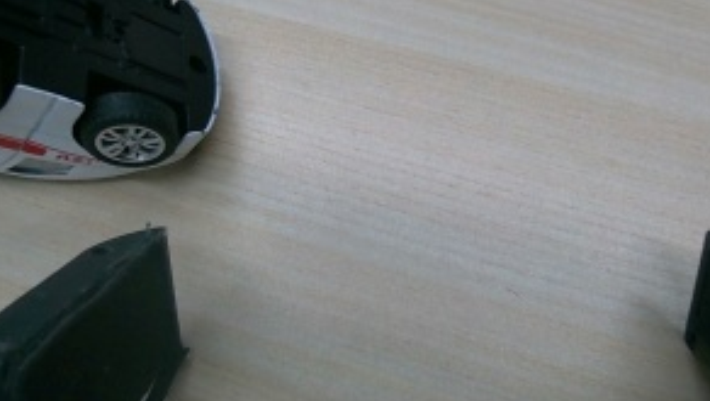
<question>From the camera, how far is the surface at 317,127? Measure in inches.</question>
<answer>4.7 in</answer>
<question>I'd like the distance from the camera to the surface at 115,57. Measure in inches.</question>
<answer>3.8 in</answer>
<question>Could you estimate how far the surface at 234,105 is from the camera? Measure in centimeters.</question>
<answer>12.4 cm</answer>
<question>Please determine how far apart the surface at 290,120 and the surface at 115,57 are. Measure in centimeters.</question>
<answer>3.8 cm</answer>
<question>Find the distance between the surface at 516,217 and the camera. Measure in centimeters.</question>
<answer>10.7 cm</answer>
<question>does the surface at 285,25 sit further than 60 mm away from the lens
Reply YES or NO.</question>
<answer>YES</answer>
